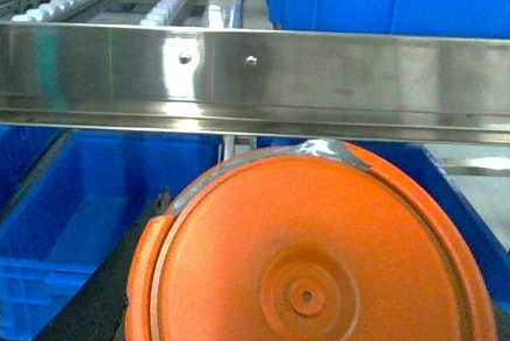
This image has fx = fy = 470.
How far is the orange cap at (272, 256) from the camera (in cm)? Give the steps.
Physical span ~ 5.0 cm
Opposite edges: (136, 256), (472, 256)
Span in pixels = 472 - 136 = 336 px
Depth = focal length * physical span / span in pixels = 470 * 5.0 / 336 = 7.0 cm
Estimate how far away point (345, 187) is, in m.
0.07
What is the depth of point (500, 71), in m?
0.39
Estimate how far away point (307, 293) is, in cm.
6.4
